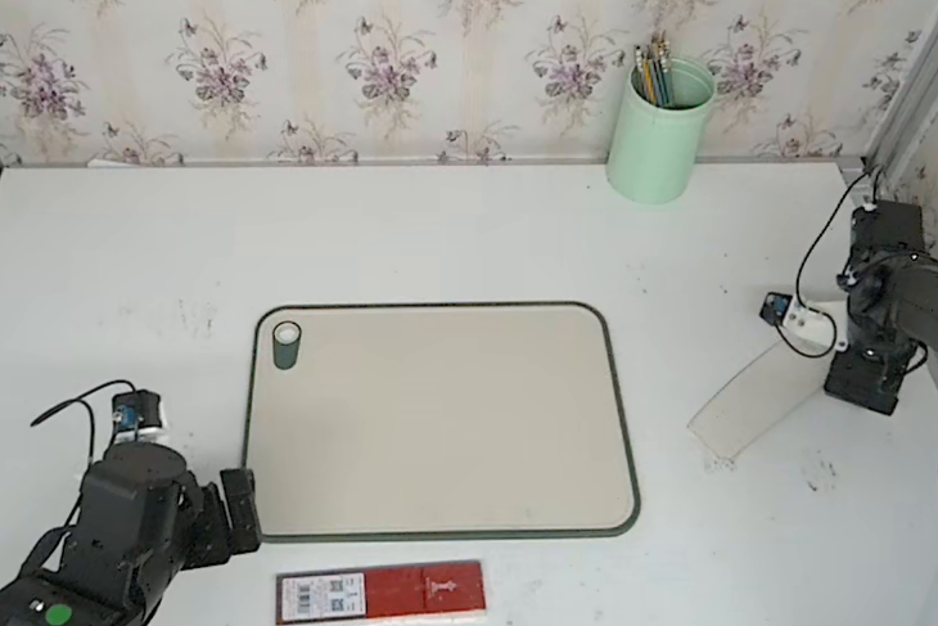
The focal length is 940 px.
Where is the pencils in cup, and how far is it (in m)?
(650, 75), 1.110 m
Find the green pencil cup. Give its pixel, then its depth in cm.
(653, 154), 114.4 cm
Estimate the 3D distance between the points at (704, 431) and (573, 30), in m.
0.492
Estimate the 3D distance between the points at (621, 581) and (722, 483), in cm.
15.4
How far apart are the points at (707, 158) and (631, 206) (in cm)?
13.1
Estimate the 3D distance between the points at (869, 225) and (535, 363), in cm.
35.9
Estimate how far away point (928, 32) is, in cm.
112.2
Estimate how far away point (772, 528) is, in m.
0.920
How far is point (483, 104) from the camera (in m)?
1.206
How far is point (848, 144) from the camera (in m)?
1.270
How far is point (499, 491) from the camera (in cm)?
94.6
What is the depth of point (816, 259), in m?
0.972
